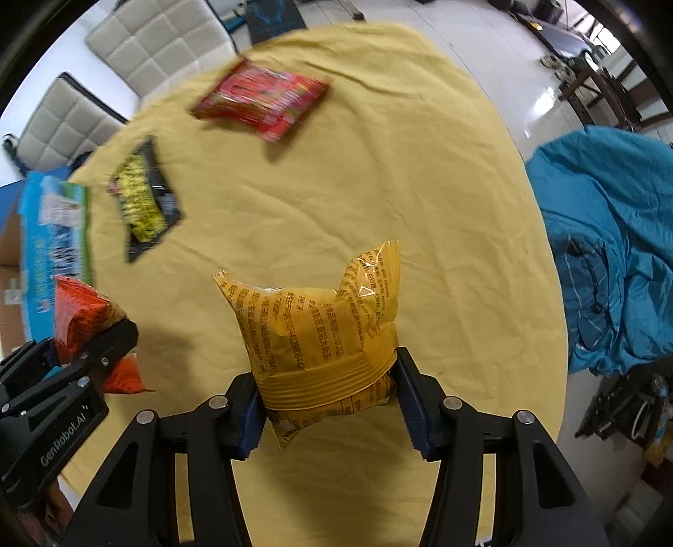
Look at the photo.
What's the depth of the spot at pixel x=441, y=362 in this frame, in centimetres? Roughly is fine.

17 centimetres

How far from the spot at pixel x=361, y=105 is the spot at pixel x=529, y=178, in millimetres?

482 millimetres

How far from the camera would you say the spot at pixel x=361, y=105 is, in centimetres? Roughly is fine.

18 centimetres

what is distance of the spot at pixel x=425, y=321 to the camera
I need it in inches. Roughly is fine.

7 inches

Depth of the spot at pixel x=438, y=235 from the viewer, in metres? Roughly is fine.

0.17 metres

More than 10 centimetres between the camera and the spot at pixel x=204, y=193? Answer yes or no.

yes

